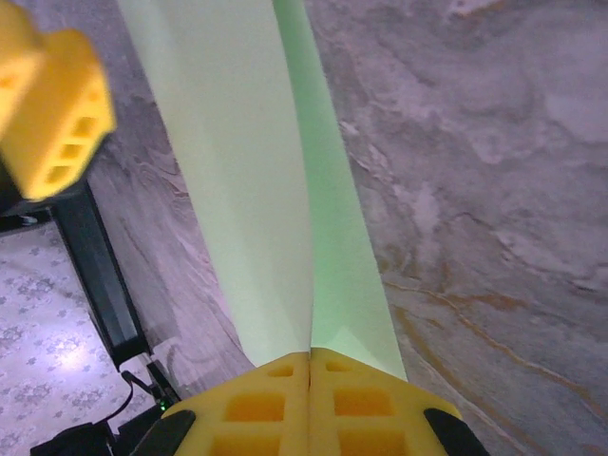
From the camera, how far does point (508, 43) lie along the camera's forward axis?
50 millimetres

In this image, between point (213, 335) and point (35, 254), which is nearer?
point (213, 335)

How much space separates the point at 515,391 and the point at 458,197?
0.126 ft

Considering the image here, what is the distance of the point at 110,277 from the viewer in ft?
1.431

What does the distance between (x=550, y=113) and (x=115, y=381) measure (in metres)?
0.815

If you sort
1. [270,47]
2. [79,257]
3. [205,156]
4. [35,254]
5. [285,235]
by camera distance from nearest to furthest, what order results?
1. [270,47]
2. [285,235]
3. [205,156]
4. [79,257]
5. [35,254]

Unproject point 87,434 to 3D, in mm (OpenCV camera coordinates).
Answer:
(-231, 219, 390)

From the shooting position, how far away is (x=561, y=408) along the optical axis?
0.062 meters

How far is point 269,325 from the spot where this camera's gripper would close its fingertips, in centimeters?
5.5

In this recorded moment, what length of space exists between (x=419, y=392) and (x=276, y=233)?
6.3 cm

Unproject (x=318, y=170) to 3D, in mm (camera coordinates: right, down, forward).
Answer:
(3, -14, 90)

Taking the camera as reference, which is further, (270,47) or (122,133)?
(122,133)

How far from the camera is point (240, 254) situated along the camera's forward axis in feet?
0.470

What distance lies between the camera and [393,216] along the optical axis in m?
0.077

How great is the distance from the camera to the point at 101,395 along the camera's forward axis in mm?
685

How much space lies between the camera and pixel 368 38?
0.067 metres

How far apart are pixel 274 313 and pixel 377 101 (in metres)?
0.091

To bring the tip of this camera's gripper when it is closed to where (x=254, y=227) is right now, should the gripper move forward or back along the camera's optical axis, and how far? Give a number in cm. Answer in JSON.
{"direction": "forward", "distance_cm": 3.3}

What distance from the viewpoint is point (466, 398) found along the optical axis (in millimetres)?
78

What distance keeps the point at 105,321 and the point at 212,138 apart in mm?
407

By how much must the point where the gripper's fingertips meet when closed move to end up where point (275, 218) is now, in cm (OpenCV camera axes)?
(-1.0, -3.8, 2.0)

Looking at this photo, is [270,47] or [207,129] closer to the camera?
[270,47]

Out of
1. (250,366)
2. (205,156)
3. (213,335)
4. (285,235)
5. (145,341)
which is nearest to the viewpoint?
(285,235)

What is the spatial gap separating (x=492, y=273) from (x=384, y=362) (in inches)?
1.75

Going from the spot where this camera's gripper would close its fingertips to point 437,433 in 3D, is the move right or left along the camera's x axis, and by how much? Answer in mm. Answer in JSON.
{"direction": "right", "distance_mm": 19}

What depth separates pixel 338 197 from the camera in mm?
88

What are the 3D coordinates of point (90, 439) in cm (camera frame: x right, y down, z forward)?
(-22.6, 22.2, 38.7)
